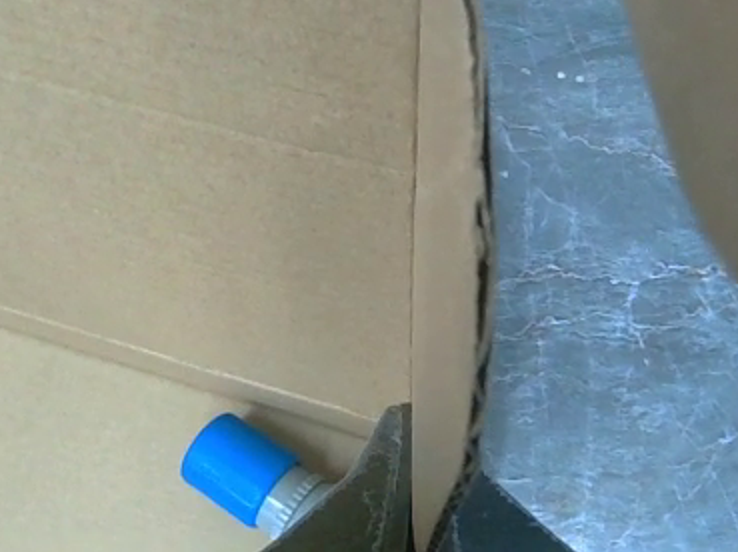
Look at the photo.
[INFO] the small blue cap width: 3.0 cm
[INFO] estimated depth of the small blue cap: 25.2 cm
